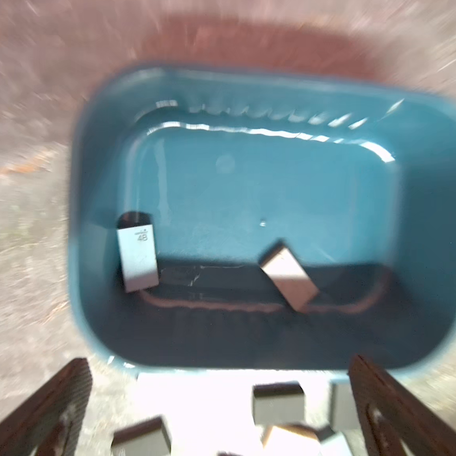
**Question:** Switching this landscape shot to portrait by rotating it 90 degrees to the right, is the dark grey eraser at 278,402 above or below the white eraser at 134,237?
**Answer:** Below.

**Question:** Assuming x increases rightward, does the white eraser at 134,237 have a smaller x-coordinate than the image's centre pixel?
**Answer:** Yes.

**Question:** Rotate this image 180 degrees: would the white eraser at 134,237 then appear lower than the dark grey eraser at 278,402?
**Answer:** Yes.

